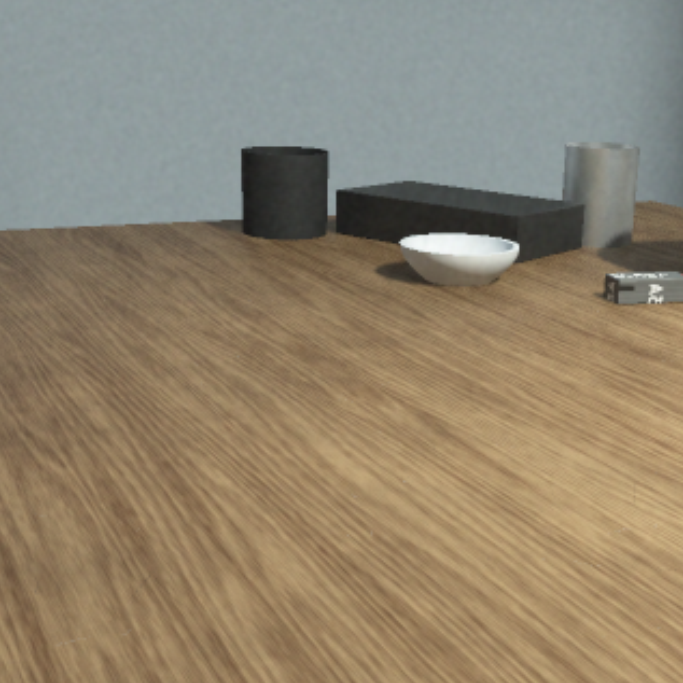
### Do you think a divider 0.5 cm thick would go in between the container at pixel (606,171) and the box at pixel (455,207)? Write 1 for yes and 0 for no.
1

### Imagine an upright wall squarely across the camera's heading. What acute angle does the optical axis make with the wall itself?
75 deg

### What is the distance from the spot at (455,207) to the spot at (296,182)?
13.2 cm

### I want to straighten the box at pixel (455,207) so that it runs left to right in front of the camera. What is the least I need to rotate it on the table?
41 deg

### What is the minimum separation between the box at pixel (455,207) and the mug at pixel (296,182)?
0.7 cm

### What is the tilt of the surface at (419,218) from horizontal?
90 deg

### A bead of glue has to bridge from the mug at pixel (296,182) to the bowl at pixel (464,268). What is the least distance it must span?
14.0 cm

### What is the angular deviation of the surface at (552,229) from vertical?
0 deg

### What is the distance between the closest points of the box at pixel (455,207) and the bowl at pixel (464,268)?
3.4 cm

